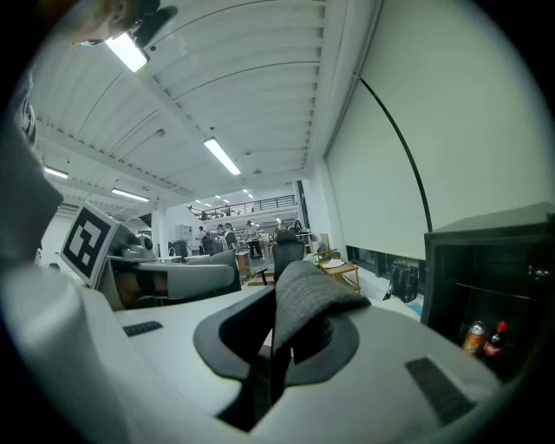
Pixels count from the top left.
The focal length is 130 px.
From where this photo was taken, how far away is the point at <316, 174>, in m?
2.64m.
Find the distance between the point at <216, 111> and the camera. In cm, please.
139cm.
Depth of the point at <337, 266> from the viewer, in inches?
54in.
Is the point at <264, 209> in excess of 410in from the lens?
No.
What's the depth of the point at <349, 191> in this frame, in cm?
179cm.
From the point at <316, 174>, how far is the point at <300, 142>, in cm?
75cm.
